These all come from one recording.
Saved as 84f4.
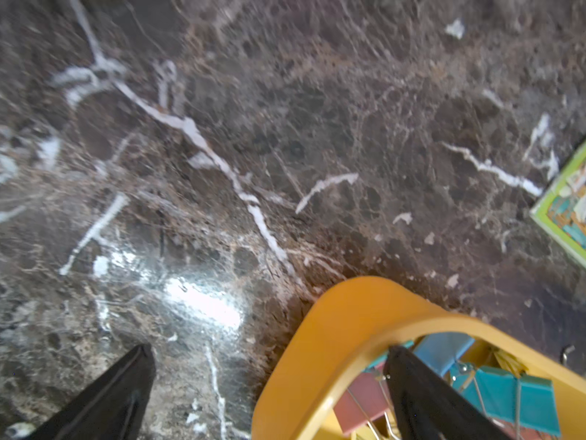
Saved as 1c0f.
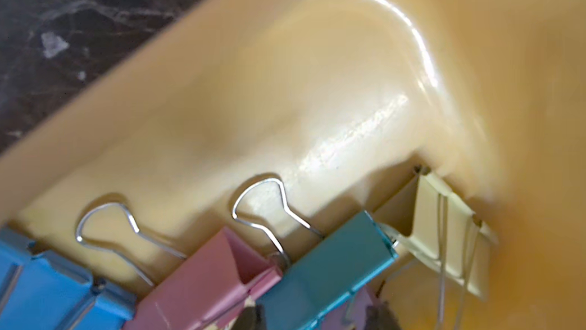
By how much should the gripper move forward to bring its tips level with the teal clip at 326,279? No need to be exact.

Approximately 3 cm

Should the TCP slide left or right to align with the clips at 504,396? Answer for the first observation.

Right

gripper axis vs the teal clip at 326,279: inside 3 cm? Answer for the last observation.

Yes

